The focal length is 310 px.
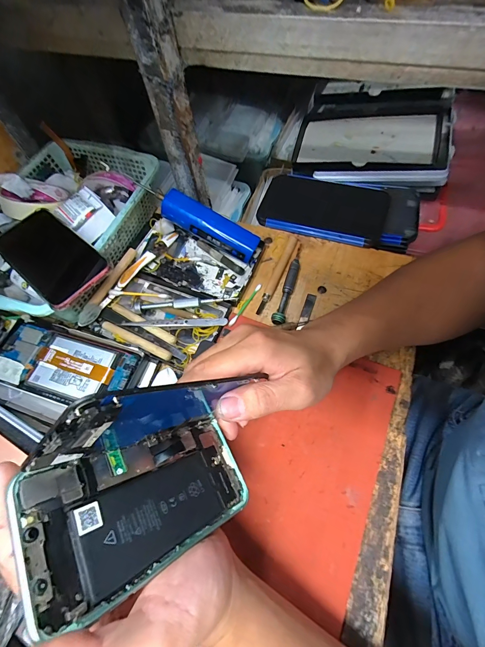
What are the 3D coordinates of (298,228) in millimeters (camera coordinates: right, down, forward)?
(78, -132, 424)

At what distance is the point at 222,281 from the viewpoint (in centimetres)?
40.5

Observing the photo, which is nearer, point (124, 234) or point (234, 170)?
point (124, 234)

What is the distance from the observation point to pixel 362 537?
0.884 ft

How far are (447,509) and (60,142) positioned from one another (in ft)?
2.197

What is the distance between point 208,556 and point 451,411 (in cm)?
42.5

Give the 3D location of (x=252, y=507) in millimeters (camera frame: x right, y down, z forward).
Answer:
(10, 170, 283)

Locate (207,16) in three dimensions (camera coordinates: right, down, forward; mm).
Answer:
(-29, -253, 252)

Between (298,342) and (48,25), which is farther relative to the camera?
(48,25)

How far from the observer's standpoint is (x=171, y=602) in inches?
5.90

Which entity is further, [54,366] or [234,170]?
[234,170]

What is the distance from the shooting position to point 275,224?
1.421 ft

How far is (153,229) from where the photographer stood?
1.457 feet

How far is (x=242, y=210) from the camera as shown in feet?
1.974

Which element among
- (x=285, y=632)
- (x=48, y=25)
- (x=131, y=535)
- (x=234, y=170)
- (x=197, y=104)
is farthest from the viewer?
(x=197, y=104)

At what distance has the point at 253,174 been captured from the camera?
675 mm

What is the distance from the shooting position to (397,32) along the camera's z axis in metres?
0.224

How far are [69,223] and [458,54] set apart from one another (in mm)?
413

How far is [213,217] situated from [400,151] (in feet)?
0.937

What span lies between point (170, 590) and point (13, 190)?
0.472 metres

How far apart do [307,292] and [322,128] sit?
0.928 ft

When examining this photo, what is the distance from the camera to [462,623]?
0.989 ft

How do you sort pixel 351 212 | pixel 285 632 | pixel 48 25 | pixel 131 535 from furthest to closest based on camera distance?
pixel 351 212, pixel 48 25, pixel 285 632, pixel 131 535
